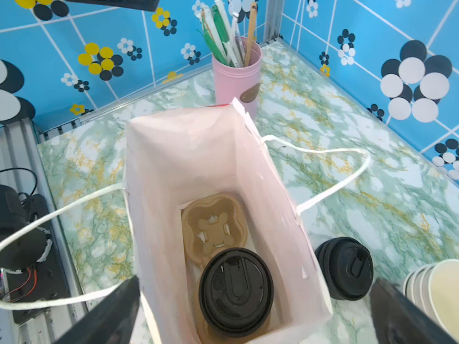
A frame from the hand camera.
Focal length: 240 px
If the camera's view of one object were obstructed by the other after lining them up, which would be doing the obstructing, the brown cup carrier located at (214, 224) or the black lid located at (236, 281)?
The black lid
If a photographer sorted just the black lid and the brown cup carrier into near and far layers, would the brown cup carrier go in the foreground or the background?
The background
